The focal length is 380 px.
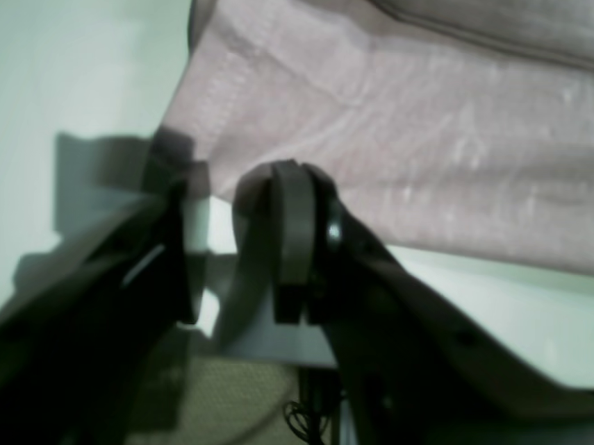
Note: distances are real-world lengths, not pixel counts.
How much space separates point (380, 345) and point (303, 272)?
0.023 meters

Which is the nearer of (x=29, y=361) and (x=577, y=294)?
(x=29, y=361)

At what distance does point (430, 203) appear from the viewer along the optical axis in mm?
142

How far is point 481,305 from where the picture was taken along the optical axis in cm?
16.6

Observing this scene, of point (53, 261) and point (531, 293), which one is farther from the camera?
point (531, 293)

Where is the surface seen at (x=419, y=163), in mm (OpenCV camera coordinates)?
(42, -21, 139)

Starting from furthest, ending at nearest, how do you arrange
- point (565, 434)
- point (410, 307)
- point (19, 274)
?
point (19, 274), point (410, 307), point (565, 434)

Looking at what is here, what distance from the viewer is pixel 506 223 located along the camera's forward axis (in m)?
0.150

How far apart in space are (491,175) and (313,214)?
0.292 ft

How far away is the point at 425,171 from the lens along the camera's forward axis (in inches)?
5.51

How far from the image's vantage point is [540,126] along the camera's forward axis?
14.9cm

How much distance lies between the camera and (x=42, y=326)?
0.055m

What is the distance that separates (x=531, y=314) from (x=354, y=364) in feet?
0.391

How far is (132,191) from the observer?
0.118 meters

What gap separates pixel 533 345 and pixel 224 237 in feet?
0.456

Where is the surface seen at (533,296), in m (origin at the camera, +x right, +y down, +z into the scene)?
(0.096, 0.031, 0.168)

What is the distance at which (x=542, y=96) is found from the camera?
0.149 m

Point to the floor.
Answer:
(228, 407)
